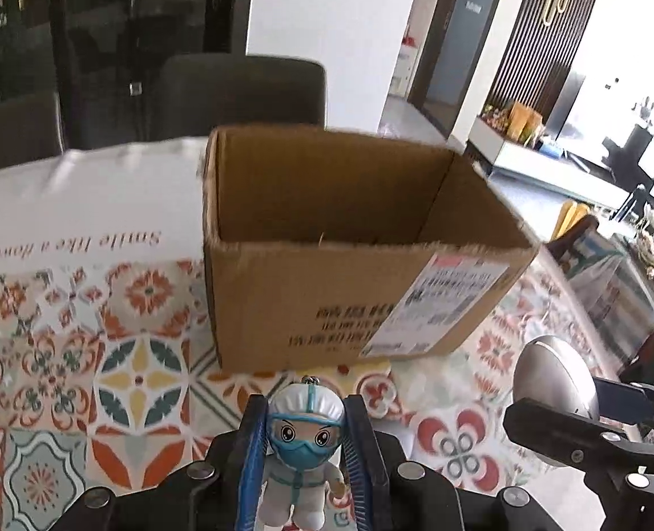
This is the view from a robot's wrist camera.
> What depth would a depth sensor at the camera report for the point at <580, 318>?
A. 21 centimeters B. 87 centimeters C. 43 centimeters
C
> Is the point at <184, 370> farther from the camera than the point at <457, 93>, or is it the other way around?
A. the point at <184, 370> B. the point at <457, 93>
B
> Could you estimate how much farther the point at <321, 117> is from the camera than the point at <402, 436>?
A. 72 centimeters B. 108 centimeters C. 161 centimeters D. 48 centimeters
D
> how far is it the point at <580, 318> to the point at <184, 370>
A. 37 centimeters B. 53 centimeters C. 77 centimeters
B
> Estimate, in the real 3D scene, the distance from the point at <402, 436> to the point at <214, 434>.
A. 15 centimeters B. 23 centimeters
A
